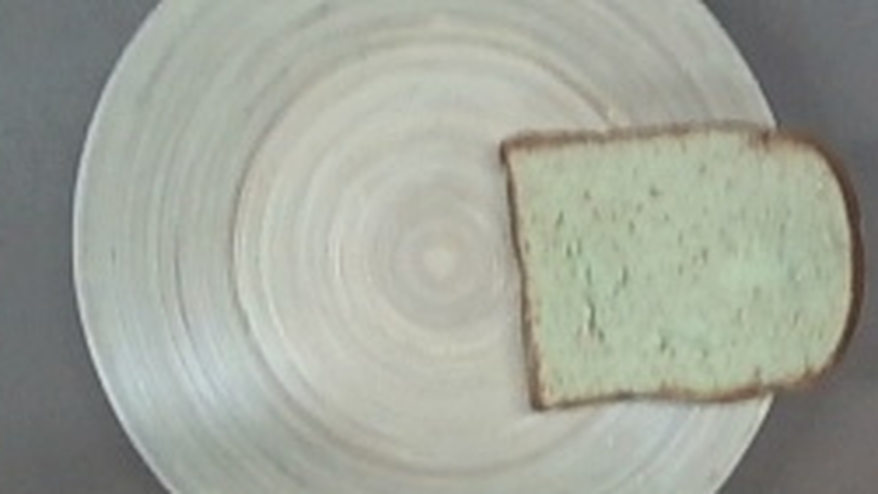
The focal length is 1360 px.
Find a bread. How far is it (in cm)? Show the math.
Position in the image: (683, 250)
Opposite edges: (522, 273), (858, 253)
Apparent size = √((858 - 522)² + (273 - 253)²) = 337 px
Physical size ≈ 13.9 cm
Distance = focal length · physical size / apparent size = 1360 · 13.9 / 337 = 56.1 cm
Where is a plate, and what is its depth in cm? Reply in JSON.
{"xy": [295, 268], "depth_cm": 58.8}
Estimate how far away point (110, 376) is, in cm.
57.7
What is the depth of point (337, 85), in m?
0.57
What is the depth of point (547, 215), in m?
0.56
